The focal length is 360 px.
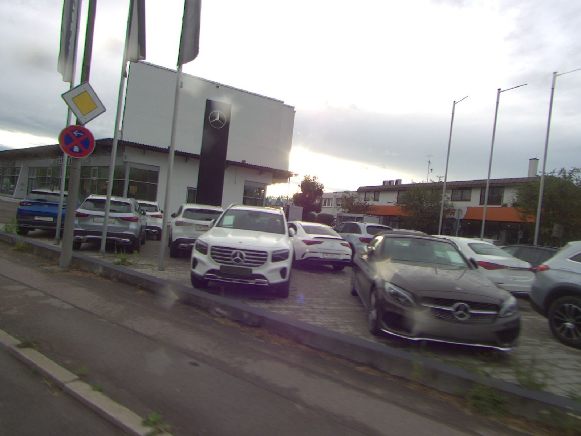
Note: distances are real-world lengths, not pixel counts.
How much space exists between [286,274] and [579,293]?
4.63m

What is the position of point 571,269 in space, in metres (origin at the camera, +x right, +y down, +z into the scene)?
(4.35, 0.77, 5.44)

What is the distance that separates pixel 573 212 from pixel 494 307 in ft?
81.6

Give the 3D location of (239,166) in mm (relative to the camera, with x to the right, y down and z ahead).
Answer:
(-4184, -4033, 29826)

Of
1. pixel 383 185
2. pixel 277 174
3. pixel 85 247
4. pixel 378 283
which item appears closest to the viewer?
pixel 378 283

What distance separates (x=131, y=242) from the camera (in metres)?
10.3

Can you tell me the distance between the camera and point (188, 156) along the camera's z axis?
89.5 ft

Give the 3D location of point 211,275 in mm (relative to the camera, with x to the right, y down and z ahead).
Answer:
(-1318, 932, 6012)

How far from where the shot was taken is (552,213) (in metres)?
23.9

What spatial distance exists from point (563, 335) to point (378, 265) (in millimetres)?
2976

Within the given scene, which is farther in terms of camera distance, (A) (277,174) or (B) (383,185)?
(B) (383,185)

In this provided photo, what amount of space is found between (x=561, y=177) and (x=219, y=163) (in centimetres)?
2205

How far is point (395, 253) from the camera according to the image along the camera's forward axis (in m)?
6.86

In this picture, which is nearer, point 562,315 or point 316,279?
point 562,315

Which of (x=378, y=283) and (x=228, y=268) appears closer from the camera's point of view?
(x=378, y=283)

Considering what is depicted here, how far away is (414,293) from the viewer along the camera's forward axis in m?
4.30

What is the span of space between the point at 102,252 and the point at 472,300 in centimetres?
893

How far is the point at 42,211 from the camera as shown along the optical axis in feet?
40.0

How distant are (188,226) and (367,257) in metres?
5.80

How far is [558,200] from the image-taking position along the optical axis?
23.5 metres

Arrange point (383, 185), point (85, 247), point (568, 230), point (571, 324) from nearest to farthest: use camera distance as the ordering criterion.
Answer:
point (571, 324) < point (85, 247) < point (568, 230) < point (383, 185)

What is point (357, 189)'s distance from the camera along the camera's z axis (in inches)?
2110

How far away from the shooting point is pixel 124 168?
29135mm
